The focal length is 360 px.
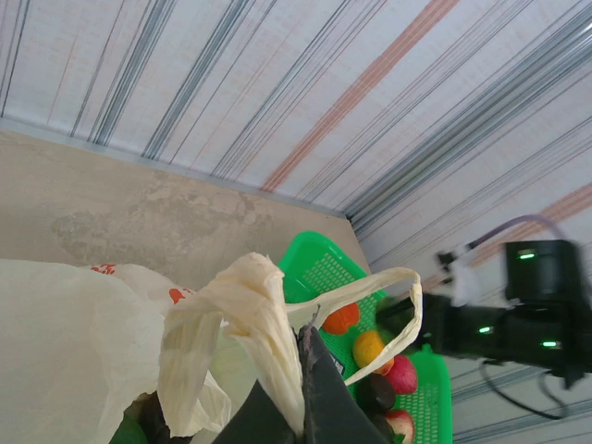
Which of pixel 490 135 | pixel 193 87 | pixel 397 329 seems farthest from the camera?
pixel 490 135

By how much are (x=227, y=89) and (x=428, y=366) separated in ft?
1.963

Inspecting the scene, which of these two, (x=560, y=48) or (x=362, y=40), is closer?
(x=362, y=40)

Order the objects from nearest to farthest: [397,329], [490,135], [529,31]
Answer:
[397,329] → [529,31] → [490,135]

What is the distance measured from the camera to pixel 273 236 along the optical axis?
70.9cm

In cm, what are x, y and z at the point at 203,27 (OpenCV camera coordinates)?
(-12.1, -26.3, 48.9)

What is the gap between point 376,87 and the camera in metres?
0.662

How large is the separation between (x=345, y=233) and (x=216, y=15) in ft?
1.882

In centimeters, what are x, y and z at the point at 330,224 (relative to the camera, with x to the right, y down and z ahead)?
(9.3, 1.1, 88.0)

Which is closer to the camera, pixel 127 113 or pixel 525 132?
pixel 127 113

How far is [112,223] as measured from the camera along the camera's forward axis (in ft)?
1.637

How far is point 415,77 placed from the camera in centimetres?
66.5

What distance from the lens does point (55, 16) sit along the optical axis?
0.429 m

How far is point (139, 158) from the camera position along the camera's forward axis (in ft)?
2.028

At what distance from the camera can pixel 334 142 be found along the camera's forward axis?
0.754 m

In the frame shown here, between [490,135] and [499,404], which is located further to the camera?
[490,135]

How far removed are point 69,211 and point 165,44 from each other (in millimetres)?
259

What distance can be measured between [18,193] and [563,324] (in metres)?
0.613

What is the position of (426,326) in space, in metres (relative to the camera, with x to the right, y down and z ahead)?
(0.152, 0.121, 0.405)

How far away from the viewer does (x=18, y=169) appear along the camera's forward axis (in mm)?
457

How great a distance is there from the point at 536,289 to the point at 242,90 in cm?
48.8

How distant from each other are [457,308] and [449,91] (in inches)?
19.29

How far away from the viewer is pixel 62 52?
463mm
